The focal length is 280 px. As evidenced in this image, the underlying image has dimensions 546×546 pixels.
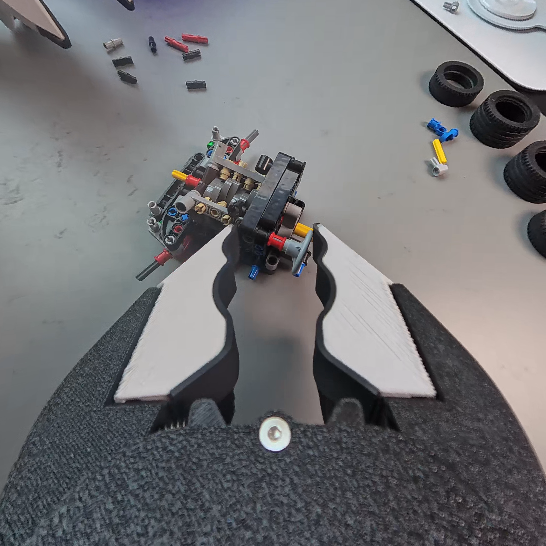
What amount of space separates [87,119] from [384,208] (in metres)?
0.238

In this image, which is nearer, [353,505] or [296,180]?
[353,505]

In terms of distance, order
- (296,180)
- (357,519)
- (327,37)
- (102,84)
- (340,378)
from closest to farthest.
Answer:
1. (357,519)
2. (340,378)
3. (296,180)
4. (102,84)
5. (327,37)

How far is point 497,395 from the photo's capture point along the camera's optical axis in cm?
6.3

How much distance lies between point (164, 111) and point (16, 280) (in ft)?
0.516

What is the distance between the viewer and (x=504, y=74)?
0.251 metres

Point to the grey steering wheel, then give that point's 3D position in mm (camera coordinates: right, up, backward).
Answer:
[301,252], at (15, 11, -138)

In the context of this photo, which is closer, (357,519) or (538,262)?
(357,519)

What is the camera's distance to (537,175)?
7.45 inches

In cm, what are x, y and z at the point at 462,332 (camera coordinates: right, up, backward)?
(11.8, -3.6, -17.3)

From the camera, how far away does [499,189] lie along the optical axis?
8.25 inches

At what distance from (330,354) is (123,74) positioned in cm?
27.5

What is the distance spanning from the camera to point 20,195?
0.188m

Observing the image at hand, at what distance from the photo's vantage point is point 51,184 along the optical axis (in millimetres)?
192

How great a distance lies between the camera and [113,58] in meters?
0.234

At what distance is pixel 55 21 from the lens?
15.3 centimetres

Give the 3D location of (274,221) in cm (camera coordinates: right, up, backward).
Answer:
(0.1, 2.7, -14.0)

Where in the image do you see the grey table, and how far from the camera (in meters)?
(341, 67), 0.246 meters

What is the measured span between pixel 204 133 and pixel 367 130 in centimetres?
13.4
